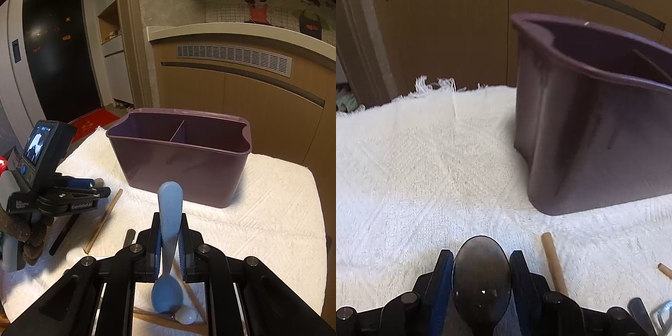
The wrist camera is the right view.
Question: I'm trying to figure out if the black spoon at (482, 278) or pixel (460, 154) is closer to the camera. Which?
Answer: the black spoon at (482, 278)

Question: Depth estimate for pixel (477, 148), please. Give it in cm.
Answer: 17.8 centimeters

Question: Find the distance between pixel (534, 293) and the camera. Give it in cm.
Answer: 7.7 centimeters

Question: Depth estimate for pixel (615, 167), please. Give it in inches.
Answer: 4.4 inches

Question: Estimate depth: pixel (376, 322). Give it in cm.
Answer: 5.5 centimeters

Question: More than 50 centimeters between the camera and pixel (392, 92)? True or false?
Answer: true

